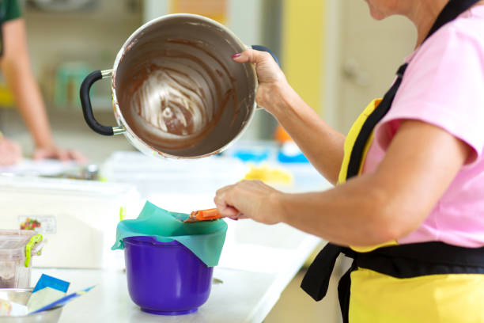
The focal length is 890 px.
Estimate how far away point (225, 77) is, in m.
1.696
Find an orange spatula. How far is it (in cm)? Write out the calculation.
Pixel: (203, 215)
Edges: (183, 221), (218, 214)
Apparent size = √((218 − 183)² + (221 − 214)²) = 36 px
True size ≈ 6.1 cm
Distance = focal length × true size ÷ apparent size = 890 × 6.1 ÷ 36 = 150.8 cm
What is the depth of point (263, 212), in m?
1.359
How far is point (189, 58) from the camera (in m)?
1.688
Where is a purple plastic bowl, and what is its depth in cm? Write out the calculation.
Pixel: (165, 276)
Edges: (124, 251), (206, 301)
Apparent size = √((206 − 124)² + (301 − 251)²) = 96 px
True size ≈ 16.2 cm
Distance = focal length × true size ÷ apparent size = 890 × 16.2 ÷ 96 = 150.2 cm
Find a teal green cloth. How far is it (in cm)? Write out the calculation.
Pixel: (175, 230)
Edges: (118, 223), (224, 241)
Apparent size = √((224 − 118)² + (241 − 223)²) = 108 px
True size ≈ 18.8 cm
Distance = focal length × true size ÷ apparent size = 890 × 18.8 ÷ 108 = 154.9 cm
